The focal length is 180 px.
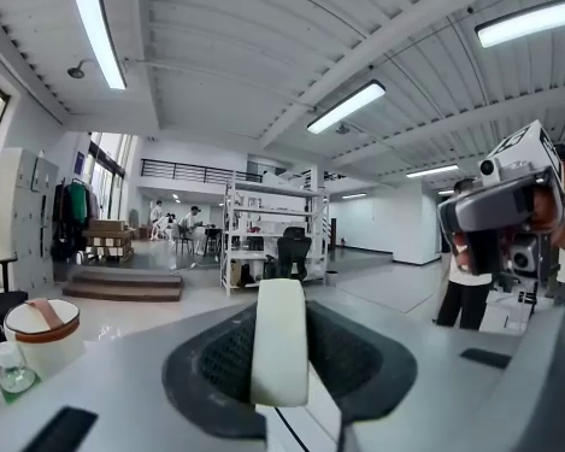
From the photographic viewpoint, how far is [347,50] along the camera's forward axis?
1286mm

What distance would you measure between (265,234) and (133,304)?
2256 mm

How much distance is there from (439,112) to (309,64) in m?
2.091

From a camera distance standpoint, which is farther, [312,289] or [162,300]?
[312,289]

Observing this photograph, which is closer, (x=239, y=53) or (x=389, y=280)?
(x=239, y=53)

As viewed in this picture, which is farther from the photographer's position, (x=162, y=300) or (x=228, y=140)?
(x=228, y=140)

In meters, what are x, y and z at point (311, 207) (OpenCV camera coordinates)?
(0.670, -0.416, 4.169)

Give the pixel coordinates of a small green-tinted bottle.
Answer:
[13, 371]

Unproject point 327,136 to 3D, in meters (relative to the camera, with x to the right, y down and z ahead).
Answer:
(0.868, -1.719, 3.237)

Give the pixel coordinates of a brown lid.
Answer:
[41, 333]

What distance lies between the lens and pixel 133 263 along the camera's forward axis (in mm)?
2930

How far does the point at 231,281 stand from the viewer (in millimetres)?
2959

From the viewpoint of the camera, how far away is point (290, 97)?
2.120m

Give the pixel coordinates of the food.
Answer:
[281, 342]

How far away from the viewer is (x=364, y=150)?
352.9cm

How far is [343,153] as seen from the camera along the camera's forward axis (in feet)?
13.172

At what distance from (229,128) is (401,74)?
2814 millimetres

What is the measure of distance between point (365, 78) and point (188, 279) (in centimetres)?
412.9

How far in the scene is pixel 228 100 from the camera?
86.81 inches

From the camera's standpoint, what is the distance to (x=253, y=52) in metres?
1.393
